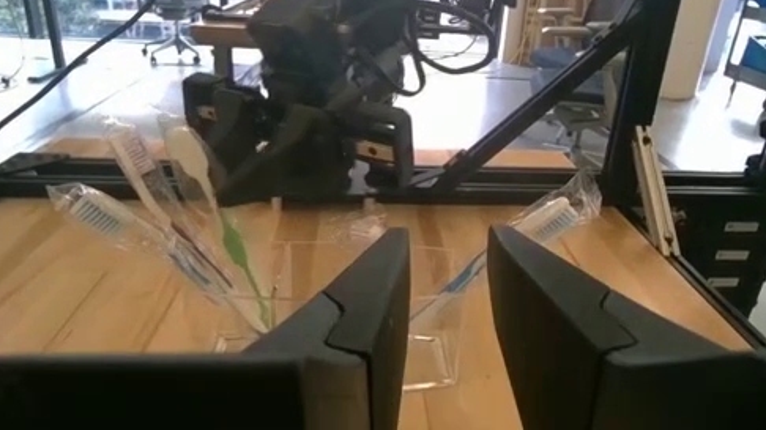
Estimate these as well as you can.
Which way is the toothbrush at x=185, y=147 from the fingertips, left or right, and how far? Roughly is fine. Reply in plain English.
Laterally, the toothbrush at x=185, y=147 lies away from the gripper tips by 14 centimetres left.
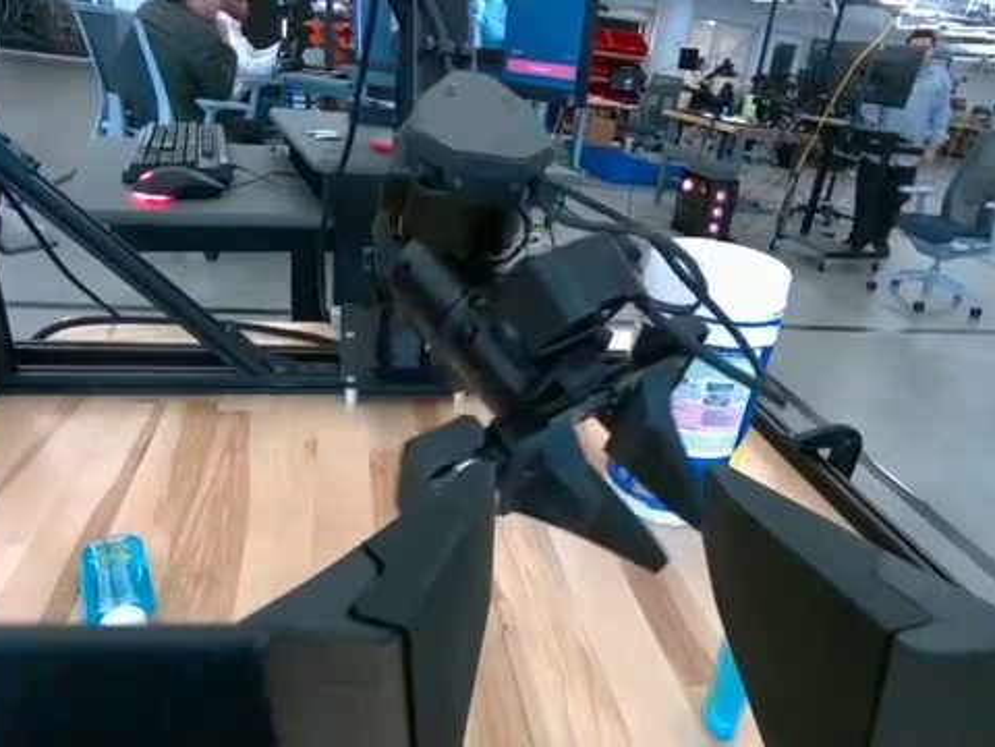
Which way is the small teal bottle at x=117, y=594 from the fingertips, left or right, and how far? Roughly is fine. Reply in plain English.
Laterally, the small teal bottle at x=117, y=594 lies away from the gripper tips by 25 centimetres left.
